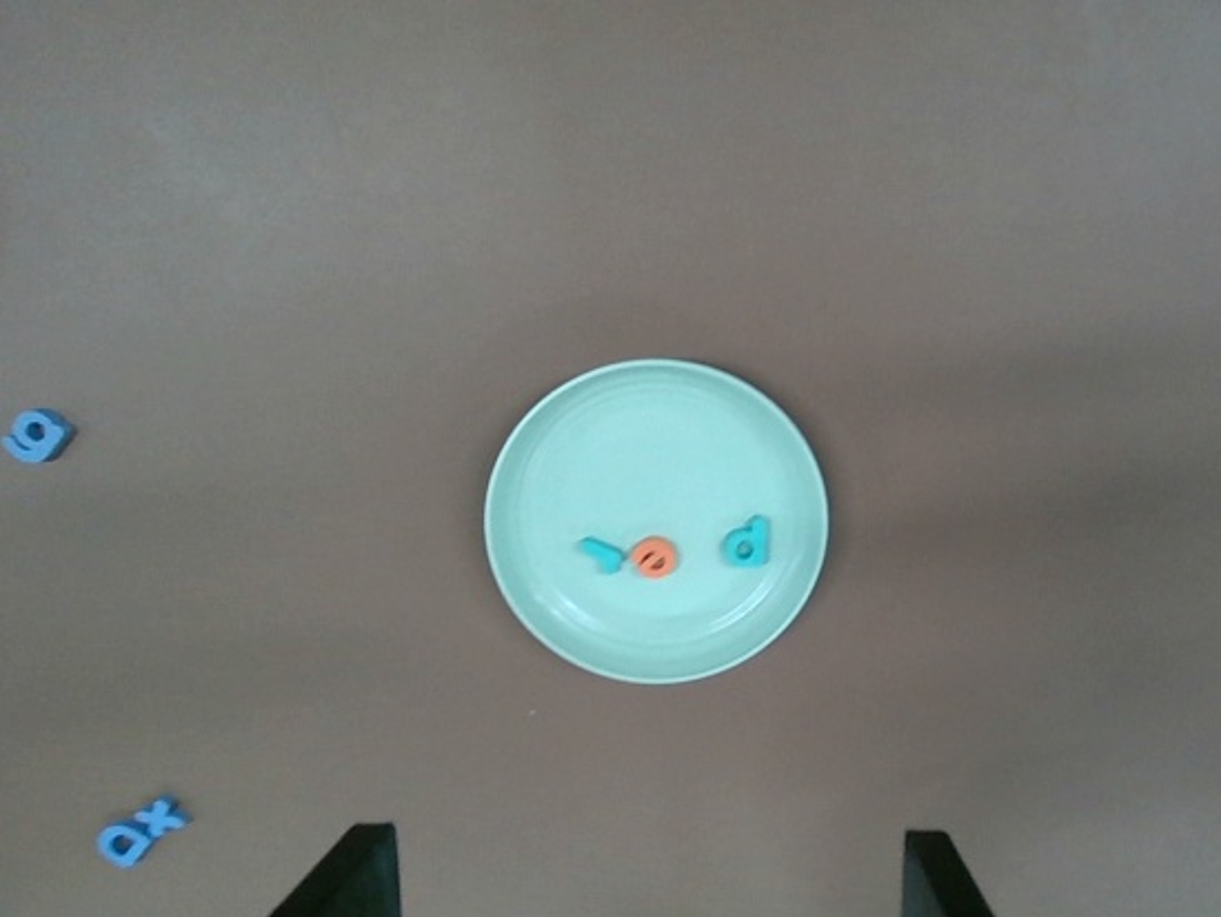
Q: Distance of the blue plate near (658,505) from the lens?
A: About 52.0 cm.
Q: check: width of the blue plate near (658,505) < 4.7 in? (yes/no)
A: no
